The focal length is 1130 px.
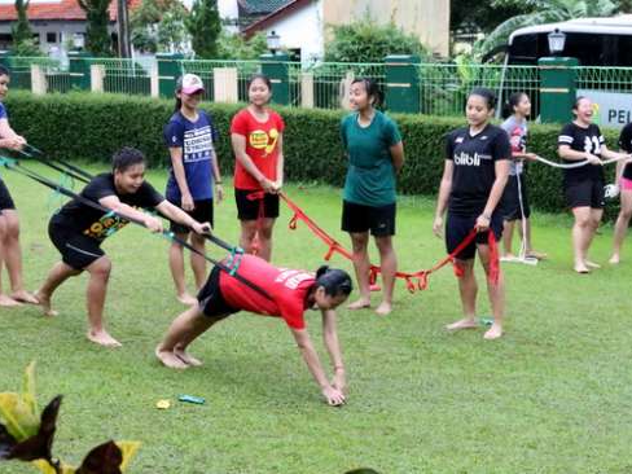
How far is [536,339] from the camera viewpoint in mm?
7743

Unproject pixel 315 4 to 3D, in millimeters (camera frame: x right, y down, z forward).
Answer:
(-19, -6621, 32067)

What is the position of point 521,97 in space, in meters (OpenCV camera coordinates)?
(1.96, -1.33, 10.80)

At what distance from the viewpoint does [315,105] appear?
18.0 meters

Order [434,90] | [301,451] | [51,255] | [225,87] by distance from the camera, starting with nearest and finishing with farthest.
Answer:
[301,451], [51,255], [434,90], [225,87]

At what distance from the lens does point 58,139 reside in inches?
820

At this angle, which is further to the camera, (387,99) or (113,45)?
(113,45)

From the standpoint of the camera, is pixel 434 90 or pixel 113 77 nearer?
pixel 434 90

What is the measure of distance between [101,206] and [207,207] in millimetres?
1846

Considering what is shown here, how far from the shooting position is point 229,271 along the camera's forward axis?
636 cm

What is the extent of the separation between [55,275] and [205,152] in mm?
1608

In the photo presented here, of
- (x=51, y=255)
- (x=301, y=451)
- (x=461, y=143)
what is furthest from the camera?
(x=51, y=255)

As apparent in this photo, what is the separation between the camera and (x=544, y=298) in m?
9.14

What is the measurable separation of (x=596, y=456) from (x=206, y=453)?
1.87 metres

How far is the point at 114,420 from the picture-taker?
19.0 ft

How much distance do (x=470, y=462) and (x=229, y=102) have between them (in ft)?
44.9

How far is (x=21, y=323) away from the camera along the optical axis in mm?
7781

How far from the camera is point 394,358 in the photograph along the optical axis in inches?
283

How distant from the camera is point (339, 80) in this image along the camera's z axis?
1753 cm

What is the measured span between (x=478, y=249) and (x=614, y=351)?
1.15 metres

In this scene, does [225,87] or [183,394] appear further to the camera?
[225,87]

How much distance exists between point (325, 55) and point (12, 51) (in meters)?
9.26

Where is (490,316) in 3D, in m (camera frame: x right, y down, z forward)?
(1.31, 0.60, 8.51)
